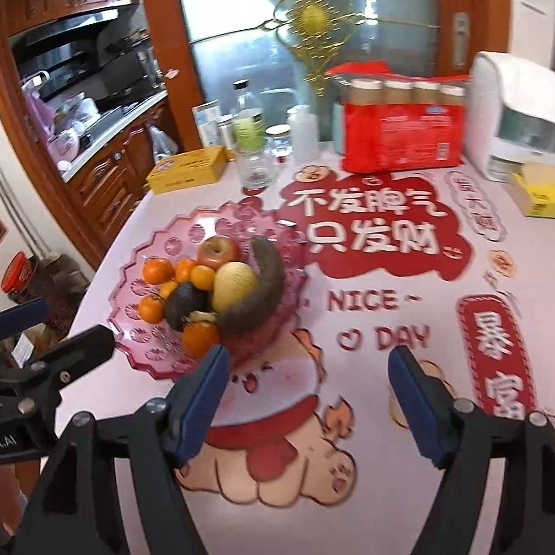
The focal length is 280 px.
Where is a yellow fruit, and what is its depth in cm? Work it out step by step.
Location: (235, 281)
Endpoints: (212, 295), (252, 269)
Apparent span = sqrt((252 - 212)^2 + (295 - 269)^2) = 48 px
Actual span: about 5.5 cm
Distance from the camera = focal length * actual span / apparent span = 280 * 5.5 / 48 = 32.1 cm
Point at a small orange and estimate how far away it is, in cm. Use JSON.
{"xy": [156, 271], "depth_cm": 34.8}
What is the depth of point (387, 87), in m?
0.420
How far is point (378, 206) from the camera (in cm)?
48.1
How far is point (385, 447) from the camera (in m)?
0.247
